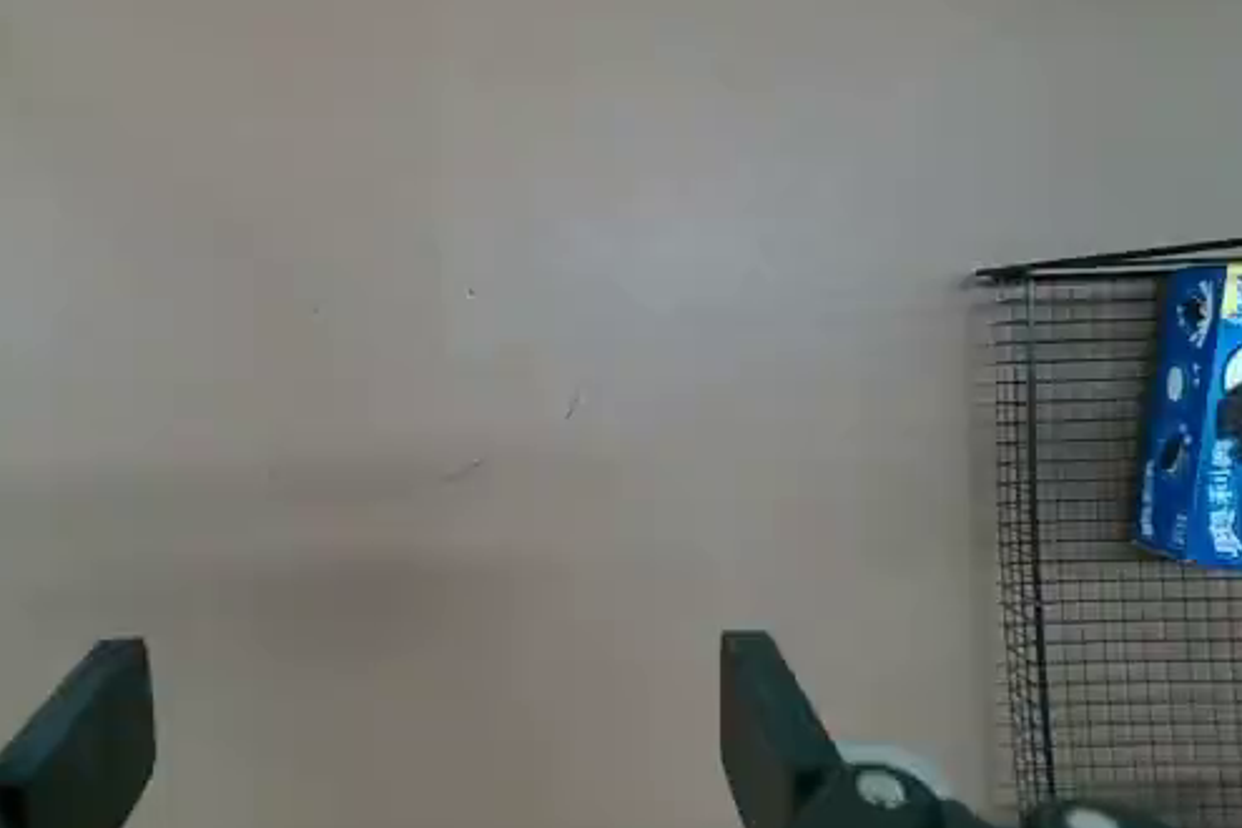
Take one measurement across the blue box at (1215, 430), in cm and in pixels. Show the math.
Real size: about 17.1 cm
Edge pixels: (1215, 267), (1215, 565)
Size in pixels = 565 - 267 = 298 px
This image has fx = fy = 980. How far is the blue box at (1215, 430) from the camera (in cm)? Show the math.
Distance from the camera = focal length * real size / size in pixels = 980 * 17.1 / 298 = 56.2 cm
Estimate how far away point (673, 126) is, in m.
0.631
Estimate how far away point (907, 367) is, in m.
0.620
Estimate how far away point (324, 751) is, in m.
0.625
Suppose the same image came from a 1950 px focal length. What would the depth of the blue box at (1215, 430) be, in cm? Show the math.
Distance from the camera = focal length * real size / size in pixels = 1950 * 17.1 / 298 = 111.9 cm
